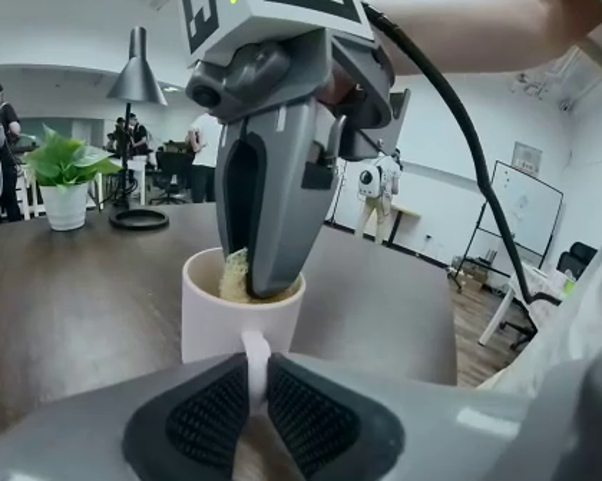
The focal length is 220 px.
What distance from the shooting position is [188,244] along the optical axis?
0.373 meters

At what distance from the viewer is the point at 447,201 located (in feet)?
10.299

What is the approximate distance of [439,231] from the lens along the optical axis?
10.704 ft

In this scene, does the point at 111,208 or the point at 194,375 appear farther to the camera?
the point at 111,208

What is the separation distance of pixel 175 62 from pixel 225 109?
429.6 centimetres

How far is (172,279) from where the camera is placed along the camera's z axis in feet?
0.825

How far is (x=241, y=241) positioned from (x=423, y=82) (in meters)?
4.274

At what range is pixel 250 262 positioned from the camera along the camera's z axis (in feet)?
0.375

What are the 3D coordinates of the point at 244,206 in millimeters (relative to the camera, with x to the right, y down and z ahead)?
(-37, -22, 138)

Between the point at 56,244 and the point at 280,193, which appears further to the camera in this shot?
the point at 56,244

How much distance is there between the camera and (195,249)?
1.165 ft

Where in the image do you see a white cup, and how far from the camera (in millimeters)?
(240, 314), 109 millimeters

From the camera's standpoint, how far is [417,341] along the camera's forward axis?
25.6cm

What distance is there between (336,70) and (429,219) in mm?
3807

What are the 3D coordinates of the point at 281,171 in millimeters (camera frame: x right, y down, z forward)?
(-8, -31, 94)

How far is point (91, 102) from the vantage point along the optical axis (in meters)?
2.443

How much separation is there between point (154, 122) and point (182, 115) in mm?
661

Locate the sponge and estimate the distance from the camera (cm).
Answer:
(237, 278), 11.5 cm

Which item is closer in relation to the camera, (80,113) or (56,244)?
(56,244)
